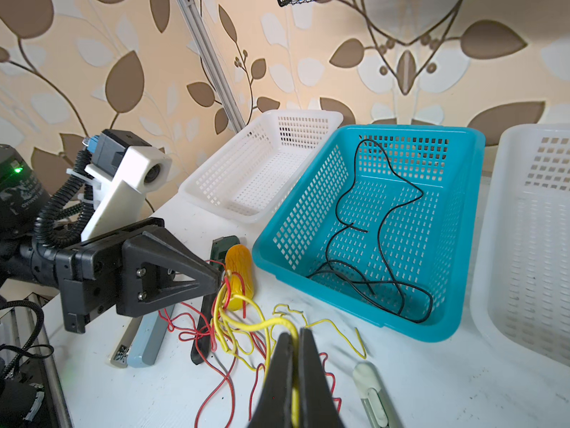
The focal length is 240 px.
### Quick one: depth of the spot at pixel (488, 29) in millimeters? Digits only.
341

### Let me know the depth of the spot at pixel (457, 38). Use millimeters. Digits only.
370

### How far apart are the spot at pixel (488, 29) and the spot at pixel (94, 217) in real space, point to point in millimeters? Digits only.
547

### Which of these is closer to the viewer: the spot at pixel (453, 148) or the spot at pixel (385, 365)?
spot at pixel (385, 365)

